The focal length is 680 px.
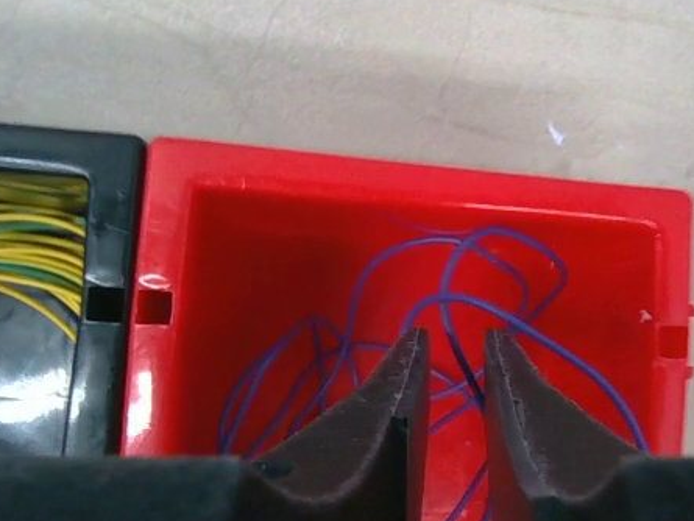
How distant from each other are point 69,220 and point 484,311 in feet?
0.41

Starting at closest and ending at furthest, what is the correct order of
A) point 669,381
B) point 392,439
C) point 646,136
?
point 392,439 < point 669,381 < point 646,136

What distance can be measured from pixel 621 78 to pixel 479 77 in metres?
0.05

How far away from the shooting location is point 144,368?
0.466 feet

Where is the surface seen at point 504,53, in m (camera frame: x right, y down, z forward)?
(0.054, -0.071, 0.227)

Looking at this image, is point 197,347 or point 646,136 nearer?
point 197,347

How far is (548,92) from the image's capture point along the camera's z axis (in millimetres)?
226

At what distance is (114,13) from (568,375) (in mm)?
180

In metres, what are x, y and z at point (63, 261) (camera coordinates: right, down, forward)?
(-0.079, 0.000, 0.208)

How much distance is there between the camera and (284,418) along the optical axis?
0.21 m

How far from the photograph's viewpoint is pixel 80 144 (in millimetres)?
146

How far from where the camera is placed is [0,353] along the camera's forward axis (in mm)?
219

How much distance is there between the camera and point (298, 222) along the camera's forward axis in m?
0.16

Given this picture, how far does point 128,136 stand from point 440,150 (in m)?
0.11

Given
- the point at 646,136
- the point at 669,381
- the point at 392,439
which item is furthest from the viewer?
the point at 646,136

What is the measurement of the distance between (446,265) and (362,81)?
0.222 ft

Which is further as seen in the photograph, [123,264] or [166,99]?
[166,99]

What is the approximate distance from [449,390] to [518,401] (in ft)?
0.39

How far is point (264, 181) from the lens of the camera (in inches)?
5.67

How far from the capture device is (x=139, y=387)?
5.59 inches

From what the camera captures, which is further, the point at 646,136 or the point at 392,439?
the point at 646,136

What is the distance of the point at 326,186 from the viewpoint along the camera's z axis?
14.4 centimetres

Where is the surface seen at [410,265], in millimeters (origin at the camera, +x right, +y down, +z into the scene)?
(21, 2, 213)
